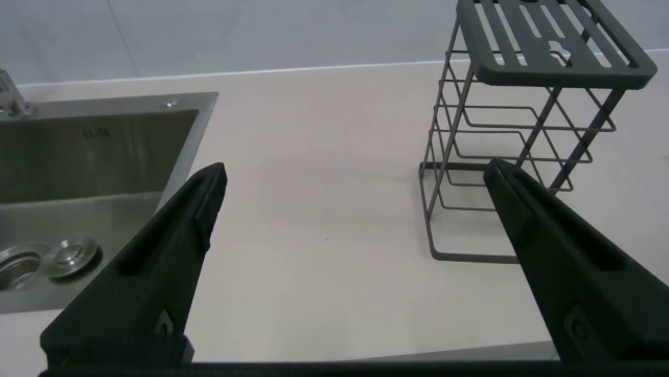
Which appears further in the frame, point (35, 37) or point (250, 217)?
point (35, 37)

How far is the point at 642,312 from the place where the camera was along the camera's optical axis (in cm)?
6.9

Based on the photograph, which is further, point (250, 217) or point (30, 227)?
point (30, 227)

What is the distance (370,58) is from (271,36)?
201mm

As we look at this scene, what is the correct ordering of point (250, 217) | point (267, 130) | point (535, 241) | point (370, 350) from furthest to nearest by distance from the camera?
point (267, 130)
point (250, 217)
point (370, 350)
point (535, 241)

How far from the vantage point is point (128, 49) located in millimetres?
642

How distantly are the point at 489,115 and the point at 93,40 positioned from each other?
0.718m

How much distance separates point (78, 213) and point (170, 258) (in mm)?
695

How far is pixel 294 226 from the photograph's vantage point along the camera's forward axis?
0.383m

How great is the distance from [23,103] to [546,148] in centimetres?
84.9

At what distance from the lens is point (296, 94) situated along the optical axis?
2.008ft

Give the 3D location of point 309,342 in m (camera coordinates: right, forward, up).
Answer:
(-0.019, 0.289, -0.127)

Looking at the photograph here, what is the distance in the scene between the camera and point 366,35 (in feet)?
2.192

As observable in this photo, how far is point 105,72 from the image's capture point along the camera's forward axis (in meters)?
0.667

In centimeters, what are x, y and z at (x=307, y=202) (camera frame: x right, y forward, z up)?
(-3.0, 41.1, -1.1)

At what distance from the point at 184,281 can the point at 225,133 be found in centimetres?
46.3

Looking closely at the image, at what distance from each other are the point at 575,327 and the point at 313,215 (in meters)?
0.324

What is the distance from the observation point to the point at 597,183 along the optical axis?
427 mm

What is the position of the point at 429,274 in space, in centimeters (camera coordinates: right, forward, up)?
(9.5, 33.4, -7.9)

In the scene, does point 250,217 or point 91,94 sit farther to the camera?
point 91,94

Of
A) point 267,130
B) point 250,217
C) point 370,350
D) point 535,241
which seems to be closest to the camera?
point 535,241

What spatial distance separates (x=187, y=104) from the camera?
58.9cm

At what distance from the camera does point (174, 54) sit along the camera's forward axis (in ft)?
2.151
